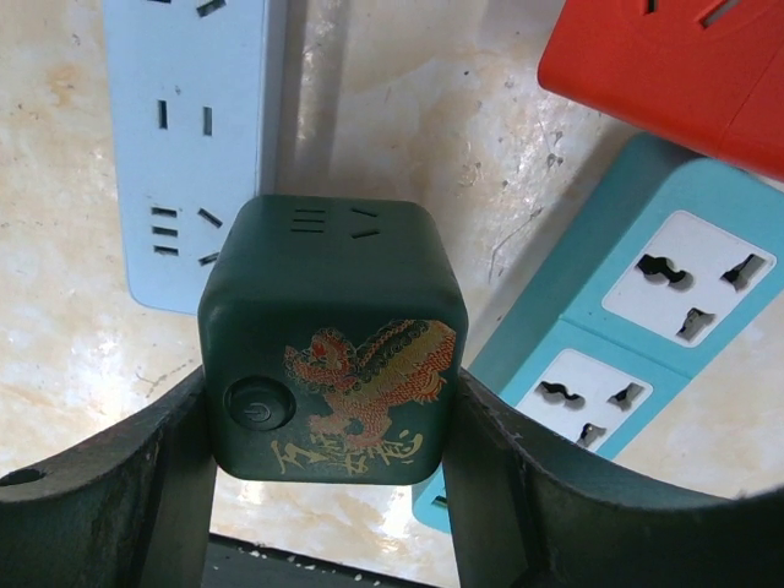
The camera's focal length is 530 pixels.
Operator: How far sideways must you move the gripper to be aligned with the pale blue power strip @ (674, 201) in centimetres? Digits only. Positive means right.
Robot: 8.9
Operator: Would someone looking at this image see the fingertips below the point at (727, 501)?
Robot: No
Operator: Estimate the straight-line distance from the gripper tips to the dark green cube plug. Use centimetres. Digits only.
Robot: 4.8
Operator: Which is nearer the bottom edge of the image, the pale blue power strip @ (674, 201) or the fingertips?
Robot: The fingertips
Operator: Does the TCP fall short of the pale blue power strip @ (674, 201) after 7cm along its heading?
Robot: No
